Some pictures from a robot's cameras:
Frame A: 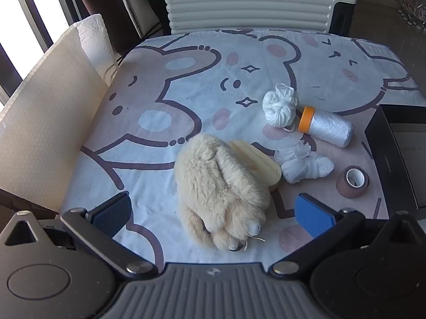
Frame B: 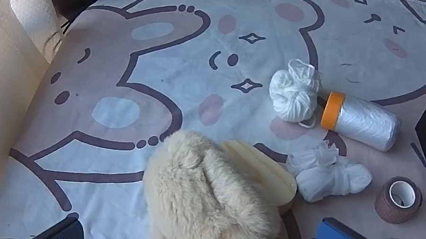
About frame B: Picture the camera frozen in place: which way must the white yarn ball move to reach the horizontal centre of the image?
left
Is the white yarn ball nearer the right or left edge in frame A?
right
